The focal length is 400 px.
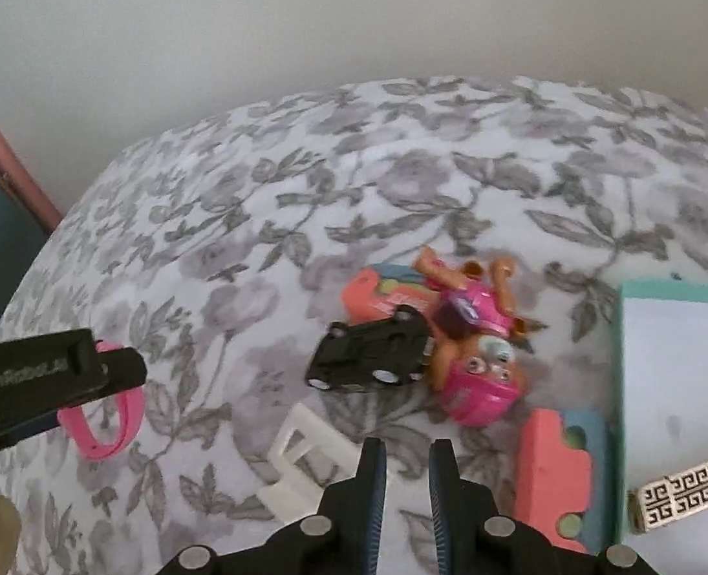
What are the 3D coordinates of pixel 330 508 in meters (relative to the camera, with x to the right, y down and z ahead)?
(-0.006, 0.050, 0.080)

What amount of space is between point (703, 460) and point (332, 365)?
0.183 meters

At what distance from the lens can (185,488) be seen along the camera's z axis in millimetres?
197

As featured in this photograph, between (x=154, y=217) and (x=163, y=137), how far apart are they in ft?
0.980

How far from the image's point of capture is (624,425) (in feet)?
0.382

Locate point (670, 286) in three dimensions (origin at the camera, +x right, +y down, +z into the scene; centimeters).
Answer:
(14.6, -0.6, 14.3)

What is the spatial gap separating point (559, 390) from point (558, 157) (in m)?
0.184

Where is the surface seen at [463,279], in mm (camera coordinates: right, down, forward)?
(47, -4, 169)

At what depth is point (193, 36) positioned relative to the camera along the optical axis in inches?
18.95

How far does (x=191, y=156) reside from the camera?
489 millimetres

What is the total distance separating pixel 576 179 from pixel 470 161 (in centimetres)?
7.6

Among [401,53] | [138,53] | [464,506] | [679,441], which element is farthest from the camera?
[138,53]

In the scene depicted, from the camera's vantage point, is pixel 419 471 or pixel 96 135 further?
pixel 96 135

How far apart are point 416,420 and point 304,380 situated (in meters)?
0.059

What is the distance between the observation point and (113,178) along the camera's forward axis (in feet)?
1.995

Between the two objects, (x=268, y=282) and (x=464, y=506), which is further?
(x=268, y=282)

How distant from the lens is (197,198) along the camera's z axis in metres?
0.397

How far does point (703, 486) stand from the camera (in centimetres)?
9.6

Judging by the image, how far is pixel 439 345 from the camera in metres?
0.161

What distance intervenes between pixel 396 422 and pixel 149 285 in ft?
0.875

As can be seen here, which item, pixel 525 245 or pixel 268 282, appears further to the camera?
pixel 268 282

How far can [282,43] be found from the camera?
0.457 meters

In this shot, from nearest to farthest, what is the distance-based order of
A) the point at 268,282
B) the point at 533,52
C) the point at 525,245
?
the point at 525,245 → the point at 268,282 → the point at 533,52
